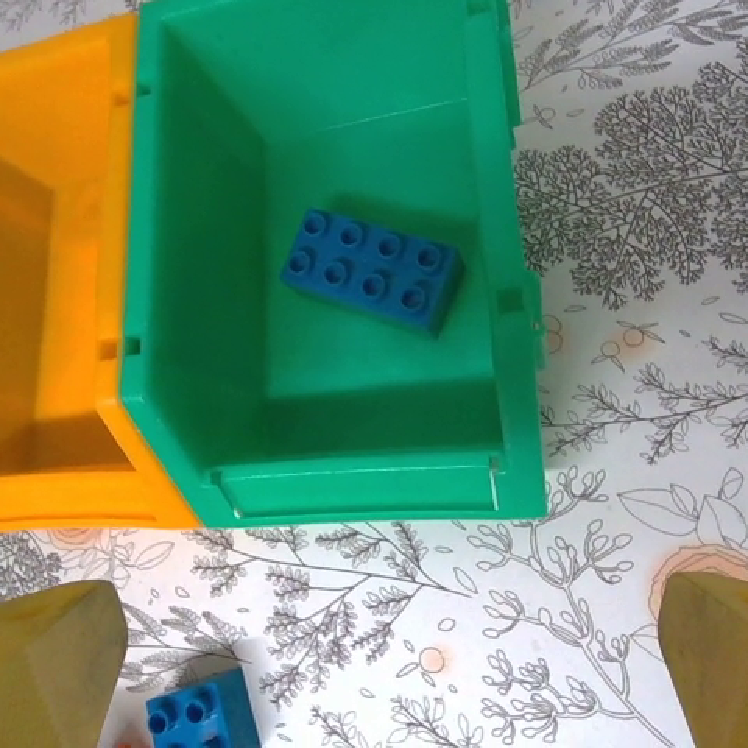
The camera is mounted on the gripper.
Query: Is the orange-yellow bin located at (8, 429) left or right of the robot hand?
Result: Left.
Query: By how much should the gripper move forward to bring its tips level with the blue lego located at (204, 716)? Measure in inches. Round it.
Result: Approx. 3 in.
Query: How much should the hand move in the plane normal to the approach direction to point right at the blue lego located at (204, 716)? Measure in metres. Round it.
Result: 0.06 m to the left and 0.13 m down.
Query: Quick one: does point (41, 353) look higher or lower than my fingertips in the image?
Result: Higher.
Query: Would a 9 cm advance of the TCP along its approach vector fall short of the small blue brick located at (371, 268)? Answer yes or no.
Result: Yes.
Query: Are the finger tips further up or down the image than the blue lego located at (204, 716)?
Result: Up.
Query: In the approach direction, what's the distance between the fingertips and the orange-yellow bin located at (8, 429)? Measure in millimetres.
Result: Approx. 165 mm.
